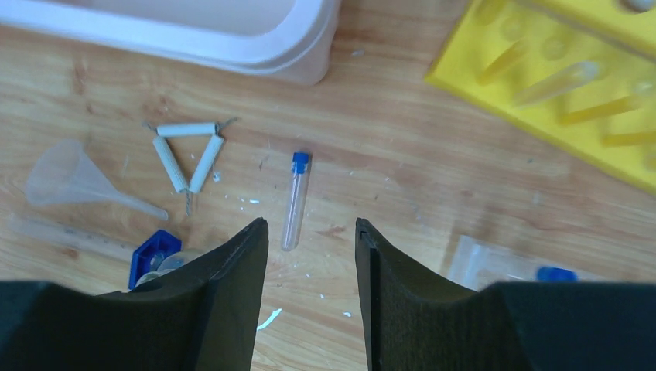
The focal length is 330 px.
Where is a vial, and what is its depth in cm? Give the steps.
Pixel: (292, 201)
Edges: (290, 250), (303, 152)
Span in pixels = √((303 - 290)² + (250 - 152)²) = 99 px
True span ≈ 8.5 cm
Distance = focal length · true span / span in pixels = 330 · 8.5 / 99 = 28.3 cm
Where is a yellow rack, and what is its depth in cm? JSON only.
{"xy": [541, 85], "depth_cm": 20.0}
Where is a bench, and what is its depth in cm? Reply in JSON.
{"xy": [403, 177], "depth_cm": 27.0}
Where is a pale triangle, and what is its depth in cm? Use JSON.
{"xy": [187, 154], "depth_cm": 29.9}
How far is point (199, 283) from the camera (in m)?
0.076
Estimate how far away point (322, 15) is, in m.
0.133
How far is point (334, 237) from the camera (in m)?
0.282
